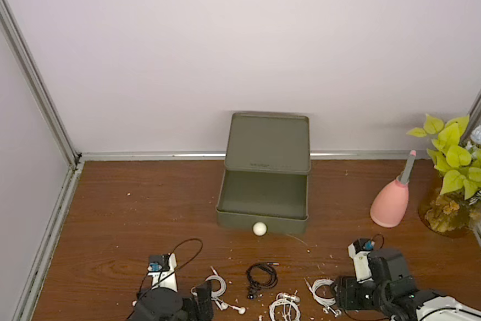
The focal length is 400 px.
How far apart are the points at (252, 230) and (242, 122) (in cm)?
31.5
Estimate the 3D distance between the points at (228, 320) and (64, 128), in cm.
74.9
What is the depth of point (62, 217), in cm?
113.4
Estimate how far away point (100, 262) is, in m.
1.014
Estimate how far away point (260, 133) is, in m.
0.993
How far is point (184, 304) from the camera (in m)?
0.716
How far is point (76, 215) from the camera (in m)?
1.112
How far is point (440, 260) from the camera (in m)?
1.007
